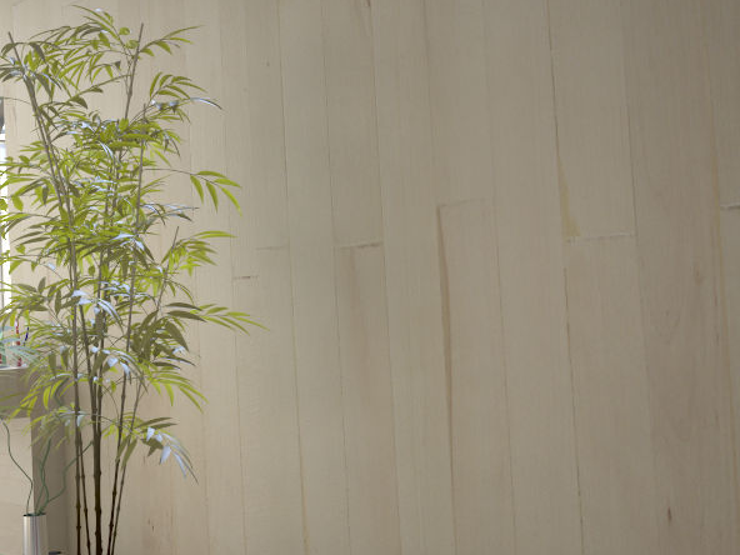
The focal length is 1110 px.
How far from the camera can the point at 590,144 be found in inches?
96.9

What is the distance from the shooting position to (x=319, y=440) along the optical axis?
307 cm

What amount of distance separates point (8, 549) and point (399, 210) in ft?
7.18

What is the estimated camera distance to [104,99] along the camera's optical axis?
3801mm

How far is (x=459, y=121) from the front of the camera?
2715 millimetres

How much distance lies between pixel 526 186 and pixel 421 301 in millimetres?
423

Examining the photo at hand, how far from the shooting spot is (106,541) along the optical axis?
3.82 m

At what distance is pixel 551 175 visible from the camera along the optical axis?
2.53 metres

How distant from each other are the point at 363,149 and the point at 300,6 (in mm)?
484

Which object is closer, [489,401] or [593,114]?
[593,114]

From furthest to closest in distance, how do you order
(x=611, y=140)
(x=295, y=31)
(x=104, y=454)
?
1. (x=104, y=454)
2. (x=295, y=31)
3. (x=611, y=140)

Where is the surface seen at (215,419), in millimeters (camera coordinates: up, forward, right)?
(-436, 3392, -476)

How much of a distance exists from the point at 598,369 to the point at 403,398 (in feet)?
1.92

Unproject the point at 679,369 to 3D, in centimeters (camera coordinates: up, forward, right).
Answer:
(-19, 232, 64)

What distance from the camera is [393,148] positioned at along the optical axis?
287 centimetres

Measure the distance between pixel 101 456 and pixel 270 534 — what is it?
90cm

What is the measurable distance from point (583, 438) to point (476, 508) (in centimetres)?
36

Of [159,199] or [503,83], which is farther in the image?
[159,199]

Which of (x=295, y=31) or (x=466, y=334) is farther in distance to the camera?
(x=295, y=31)

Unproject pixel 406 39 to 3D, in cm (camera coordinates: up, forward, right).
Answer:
(61, 283, 9)

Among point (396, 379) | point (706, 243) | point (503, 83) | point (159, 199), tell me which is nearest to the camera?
point (706, 243)

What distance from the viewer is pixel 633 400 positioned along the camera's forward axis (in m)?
2.40

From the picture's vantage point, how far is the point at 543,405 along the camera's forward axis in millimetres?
2558
